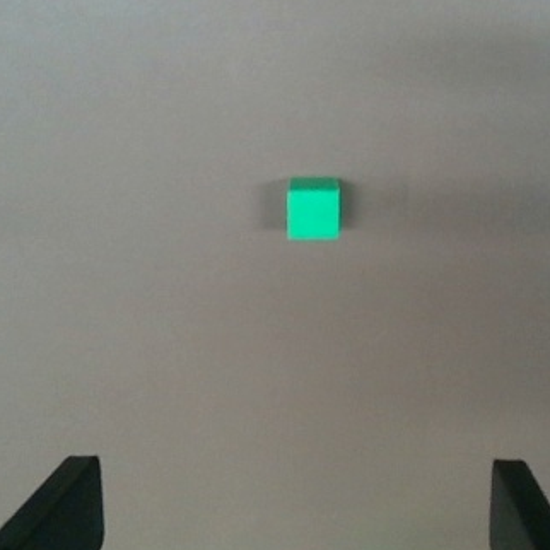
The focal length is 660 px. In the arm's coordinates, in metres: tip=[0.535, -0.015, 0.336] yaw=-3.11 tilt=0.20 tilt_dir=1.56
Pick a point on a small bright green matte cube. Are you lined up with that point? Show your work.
Small bright green matte cube: pixel (313, 193)
Going straight down, the gripper lands at: (327, 216)
Error right in the image ≈ -0.008 m
Error up in the image ≈ 0.016 m
Image right, in the arm's axes = (cos(yaw), sin(yaw)) = (cos(-3.11), sin(-3.11)) = (-1.000, -0.032)
Image up, in the arm's axes = (-sin(yaw), cos(yaw)) = (0.032, -1.000)
Move = error right × image right + error up × image up = -0.008 × (-1.000, -0.032) + 0.016 × (0.032, -1.000) = (0.009, -0.016) m
Target = tip + move = (0.535, -0.015) + (0.009, -0.016) = (0.544, -0.031) m
Length of the move = √(0.009² + (-0.016)²) = 0.018 m
Lined up (within 0.02 m)? 0.018 < 0.02, so yes
